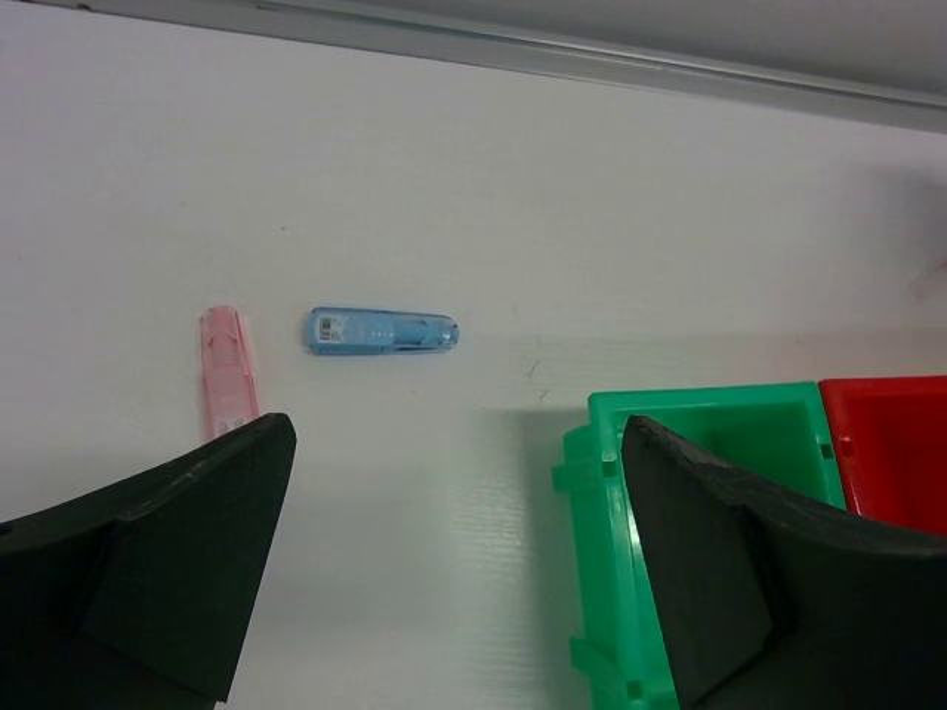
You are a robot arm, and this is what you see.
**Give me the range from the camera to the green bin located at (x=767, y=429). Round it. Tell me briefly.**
Approximately 12 in.

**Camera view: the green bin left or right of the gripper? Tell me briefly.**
Going by the photo, right.

